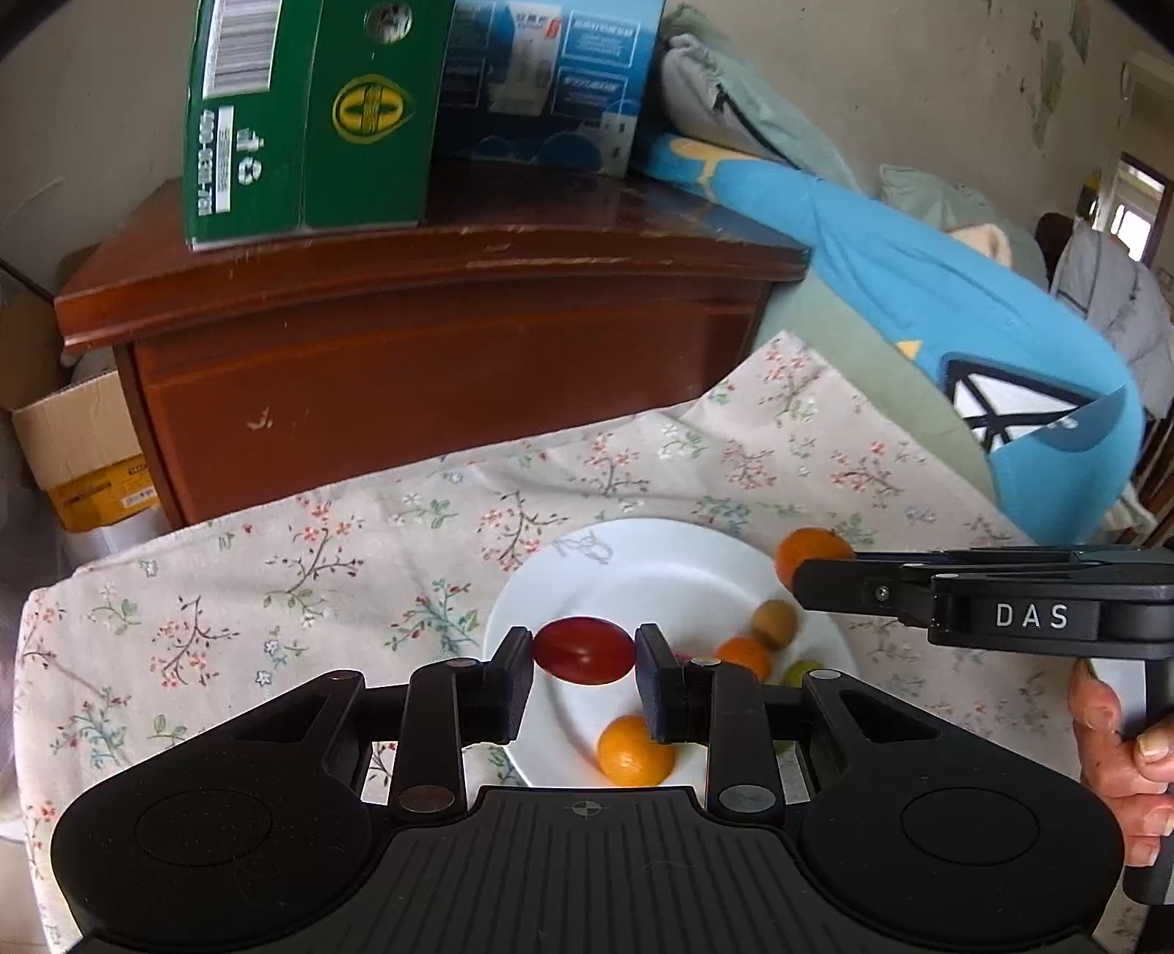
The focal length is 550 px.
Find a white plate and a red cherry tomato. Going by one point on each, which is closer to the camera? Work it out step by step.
White plate: at (682, 577), depth ≈ 32.0 cm
Red cherry tomato: at (580, 650), depth ≈ 14.4 cm
Comparison: 14.4 < 32.0
Closer: red cherry tomato
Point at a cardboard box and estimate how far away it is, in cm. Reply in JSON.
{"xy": [312, 100], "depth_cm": 15.6}
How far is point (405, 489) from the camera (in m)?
0.321
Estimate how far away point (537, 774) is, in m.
0.210
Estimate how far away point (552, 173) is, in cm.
41.8
